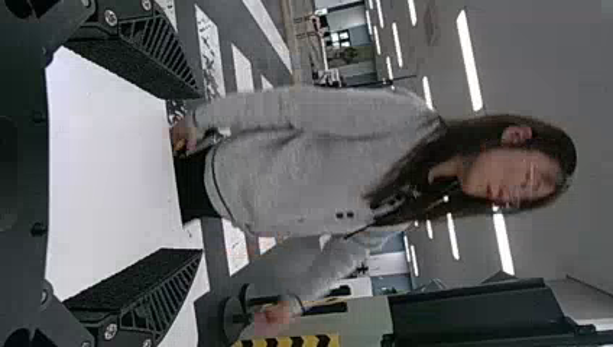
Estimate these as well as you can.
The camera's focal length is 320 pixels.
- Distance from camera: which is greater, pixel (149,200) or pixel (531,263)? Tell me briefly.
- I'd go with pixel (531,263).
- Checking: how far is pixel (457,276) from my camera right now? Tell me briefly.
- 6.26 metres or so.
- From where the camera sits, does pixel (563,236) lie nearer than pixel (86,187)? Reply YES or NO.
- NO.
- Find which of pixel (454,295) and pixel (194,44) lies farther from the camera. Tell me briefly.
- That's pixel (194,44).
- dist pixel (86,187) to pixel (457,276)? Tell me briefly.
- Roughly 6.98 metres.
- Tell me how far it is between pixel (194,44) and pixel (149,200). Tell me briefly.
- It's about 2.27 metres.
